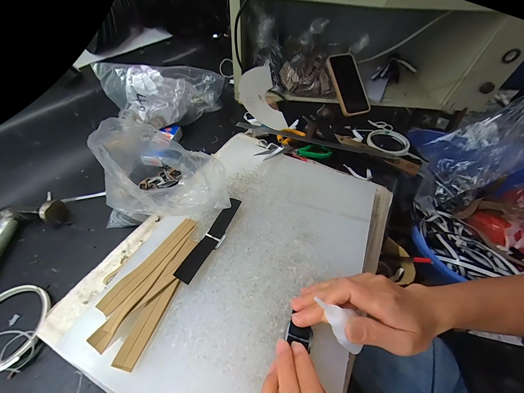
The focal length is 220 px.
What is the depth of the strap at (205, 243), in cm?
28.3
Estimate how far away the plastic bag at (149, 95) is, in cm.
47.5
